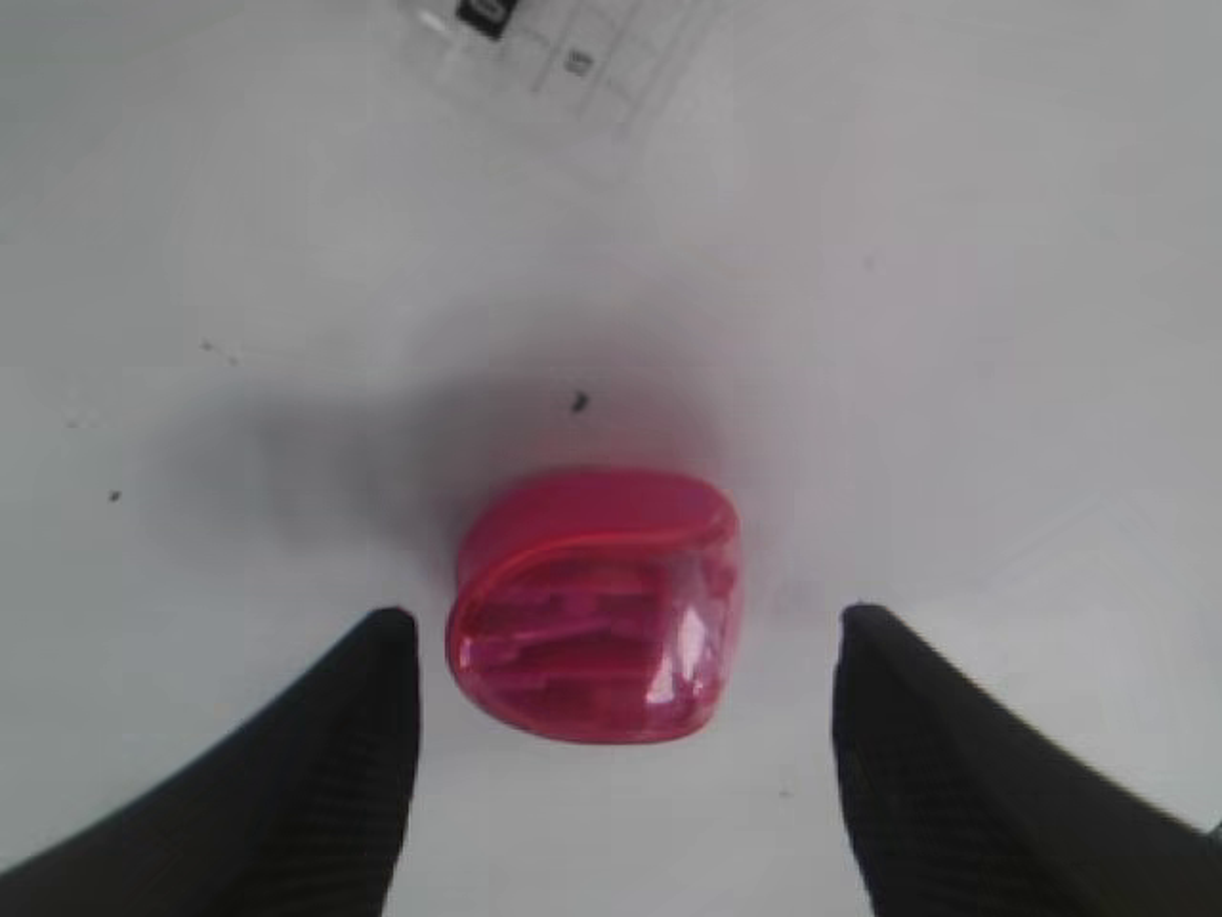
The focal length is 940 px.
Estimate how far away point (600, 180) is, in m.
0.11
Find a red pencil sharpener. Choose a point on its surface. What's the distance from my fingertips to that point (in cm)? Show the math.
Where the fingertips would meet: at (630, 674), depth ≈ 12.0 cm
Red pencil sharpener: at (596, 619), depth ≈ 12.3 cm
Forward = object depth - fingertip depth = 12.3 - 12.0 = 0.3 cm
Right of the fingertips ≈ -0.4 cm
Down from the fingertips ≈ -0.6 cm
Distance = √(forward² + right² + down²) = √(0.3² + (-0.4)² + (-0.6)²) = 0.8 cm
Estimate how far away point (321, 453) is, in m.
0.13
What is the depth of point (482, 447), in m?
0.13
